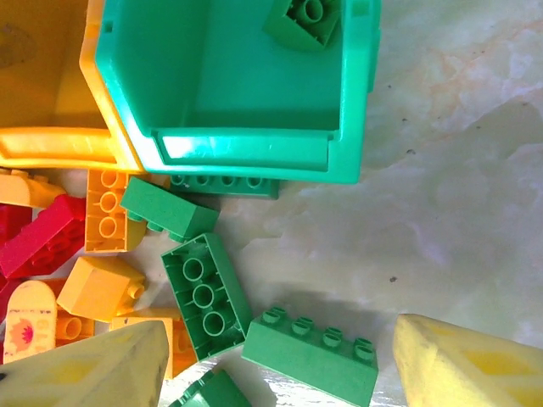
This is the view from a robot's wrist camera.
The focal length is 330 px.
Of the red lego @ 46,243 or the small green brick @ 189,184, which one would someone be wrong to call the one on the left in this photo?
the small green brick
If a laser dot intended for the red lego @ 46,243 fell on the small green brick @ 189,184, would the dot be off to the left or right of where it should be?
right
